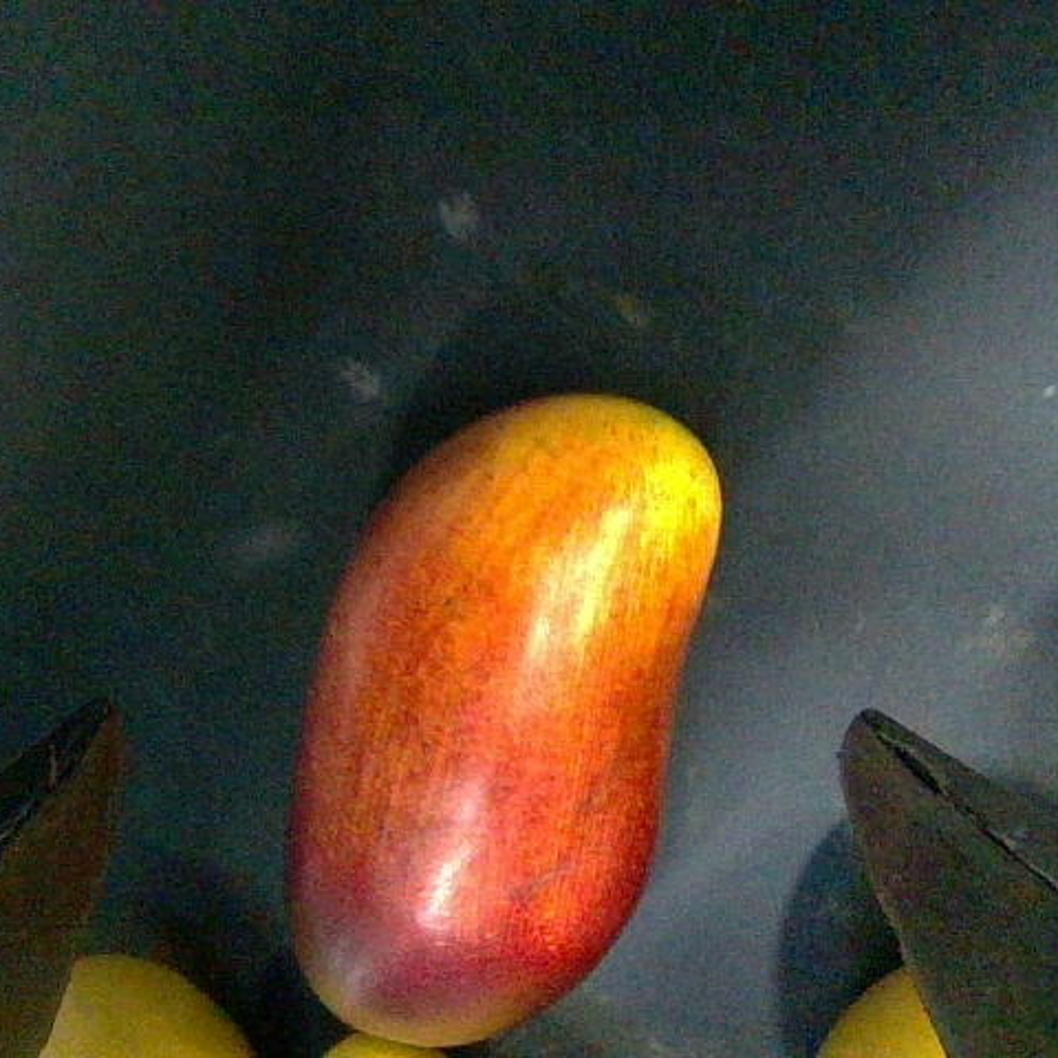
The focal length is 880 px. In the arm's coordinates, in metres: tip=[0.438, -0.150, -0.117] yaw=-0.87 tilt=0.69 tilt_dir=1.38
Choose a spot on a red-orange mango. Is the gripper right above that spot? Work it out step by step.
Red-orange mango: pixel (497, 717)
Spot straight below the gripper: (547, 701)
Error right in the picture ~ -0.007 m
Error up in the picture ~ -0.003 m
Picture right, in the arm's axes = (cos(yaw), sin(yaw)) = (cos(-0.87), sin(-0.87)) = (0.645, -0.764)
Picture up, in the arm's axes = (-sin(yaw), cos(yaw)) = (0.764, 0.645)
Move = error right * picture right + error up * picture up = -0.007 * (0.645, -0.764) + (-0.003) * (0.764, 0.645) = (-0.007, 0.003) m
Goal = tip + move = (0.438, -0.150) + (-0.007, 0.003) = (0.431, -0.147) m
Distance to move = sqrt((-0.007)**2 + 0.003**2) = 0.008 m
Lined up (within 0.02 m)? 0.008 < 0.02, so yes
